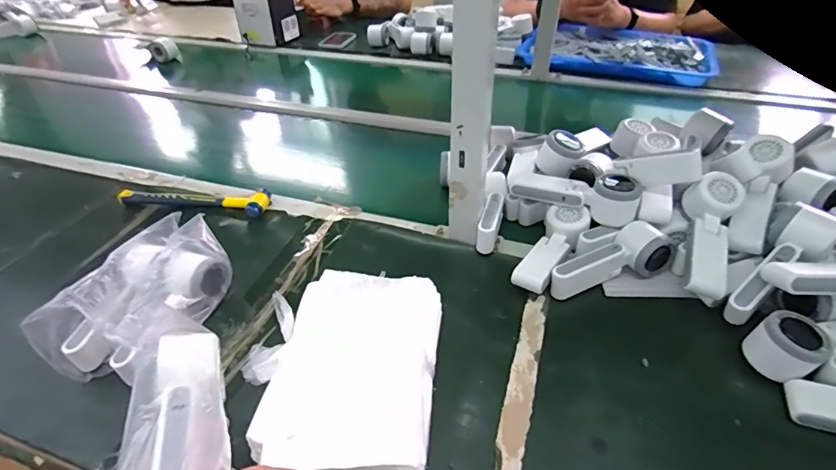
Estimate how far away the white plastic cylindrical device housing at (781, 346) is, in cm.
47.2
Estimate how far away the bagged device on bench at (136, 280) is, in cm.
53.5
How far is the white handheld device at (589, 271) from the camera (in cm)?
56.6
